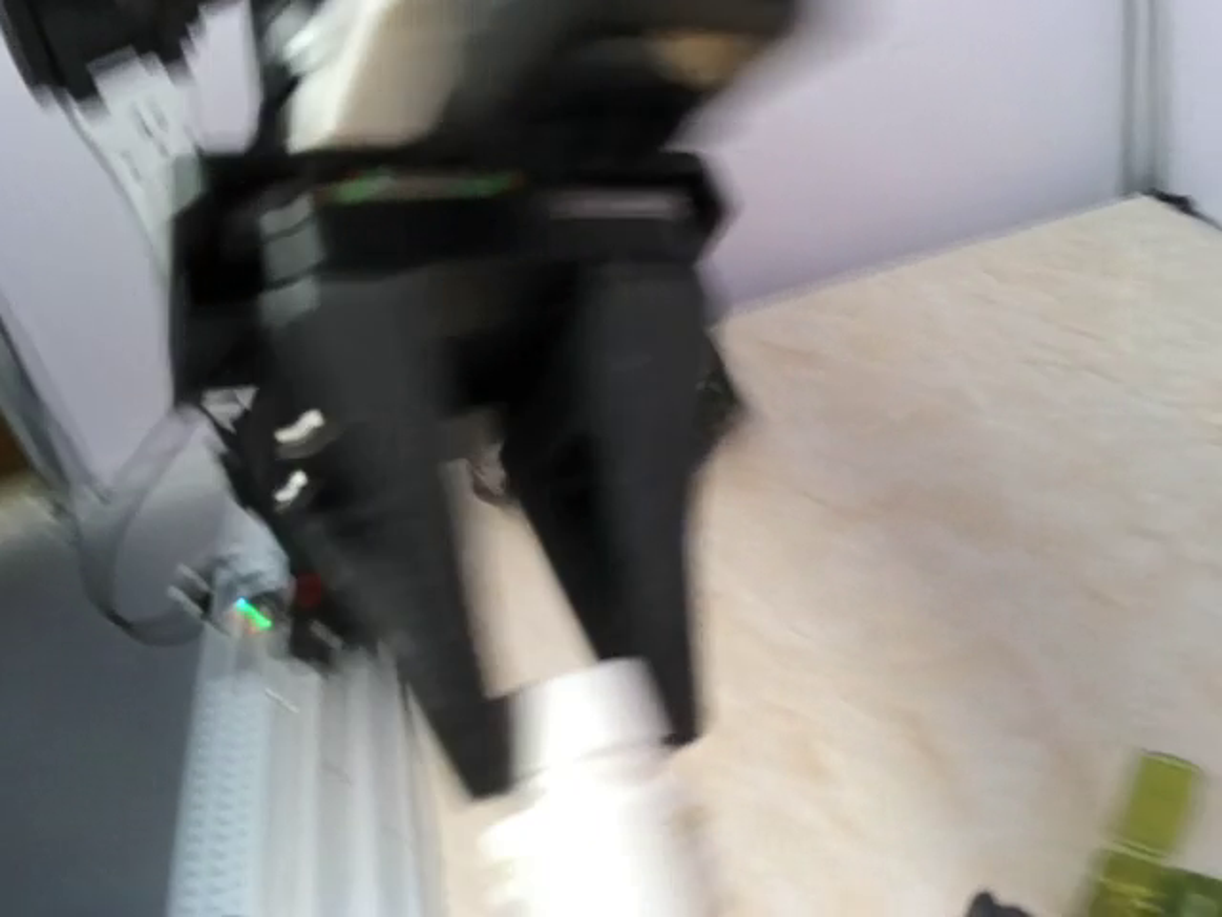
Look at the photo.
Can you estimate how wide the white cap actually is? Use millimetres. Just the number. 12
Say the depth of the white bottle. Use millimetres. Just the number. 134
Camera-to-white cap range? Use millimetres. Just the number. 142
